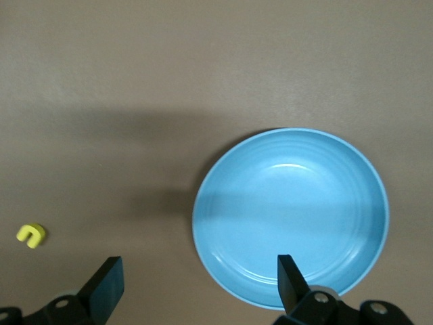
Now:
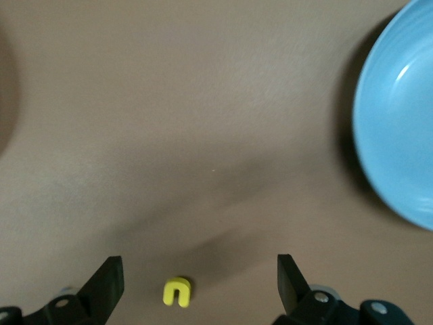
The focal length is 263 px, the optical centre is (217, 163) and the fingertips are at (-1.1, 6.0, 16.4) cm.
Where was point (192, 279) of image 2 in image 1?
[48, 232]
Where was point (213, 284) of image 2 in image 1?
[61, 243]
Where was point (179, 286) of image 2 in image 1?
[33, 231]
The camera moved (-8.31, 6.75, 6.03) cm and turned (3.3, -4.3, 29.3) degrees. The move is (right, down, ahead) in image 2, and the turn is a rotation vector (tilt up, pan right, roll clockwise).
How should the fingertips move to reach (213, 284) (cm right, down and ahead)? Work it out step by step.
Same point in image 1: (61, 243)
Lens distortion: small
Without the rotation = (61, 243) rotated by (-3.3, 4.3, -29.3) degrees = (143, 318)
Parallax in x = 143 - 213 = -70 px
Pixels from centre = 143 - 217 = -74 px
Depth = (focal length * move right - pixels from centre * move ahead) / parallax = (263 * (-8.31) - (-74) * 6.03) / (-70) = (-2185.53 - (-446.22)) / (-70) = -1739.31 / (-70) = 24.8 cm
Right of the camera = (x - centre x) * depth / focal length = (213 - 217) * 24.8 / 263 = -0.4 cm
Down from the camera = (y - centre y) * depth / focal length = (284 - 163) * 24.8 / 263 = 11.4 cm
From the fingertips = (right, down, depth) - fingertips = (-0.4, 11.4, 24.8) - (-1.1, 6.0, 16.4) = (0.7, 5.4, 8.4) cm
Between the fingers? no
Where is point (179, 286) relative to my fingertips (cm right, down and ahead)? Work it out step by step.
Same point in image 1: (33, 231)
Lens distortion: small
Without the rotation = (33, 231) rotated by (-3.3, 4.3, -29.3) degrees = (114, 319)
Parallax in x = 114 - 179 = -65 px
Pixels from centre = 114 - 217 = -103 px
Depth = (focal length * move right - pixels from centre * move ahead) / parallax = (263 * (-8.31) - (-103) * 6.03) / (-65) = (-2185.53 - (-621.09)) / (-65) = -1564.44 / (-65) = 24.1 cm
Right of the camera = (x - centre x) * depth / focal length = (179 - 217) * 24.1 / 263 = -3.5 cm
Down from the camera = (y - centre y) * depth / focal length = (286 - 163) * 24.1 / 263 = 11.3 cm
From the fingertips = (right, down, depth) - fingertips = (-3.5, 11.3, 24.1) - (-1.1, 6.0, 16.4) = (-2.4, 5.3, 7.7) cm
Between the fingers? no
